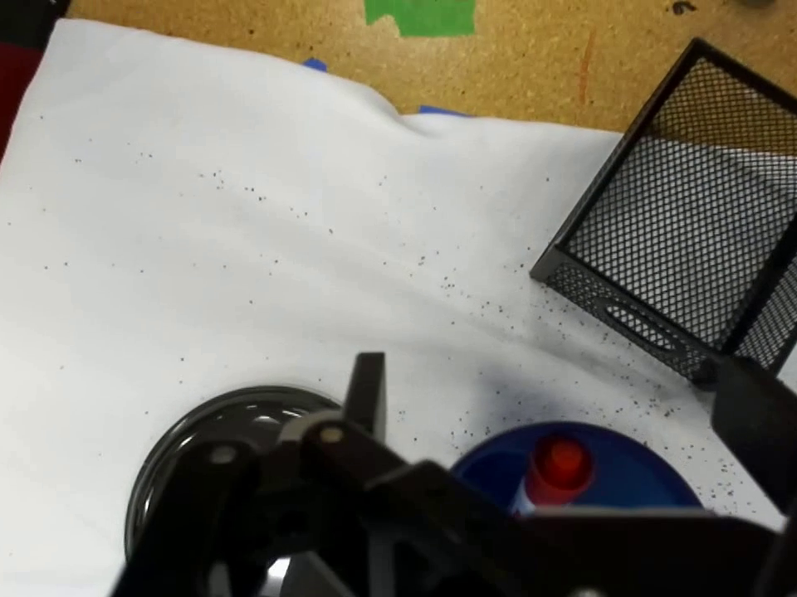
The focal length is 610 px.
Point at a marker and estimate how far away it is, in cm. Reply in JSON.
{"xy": [558, 479], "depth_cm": 16.7}
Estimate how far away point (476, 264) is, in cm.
29.2
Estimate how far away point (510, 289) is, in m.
0.291
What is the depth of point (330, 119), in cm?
29.7
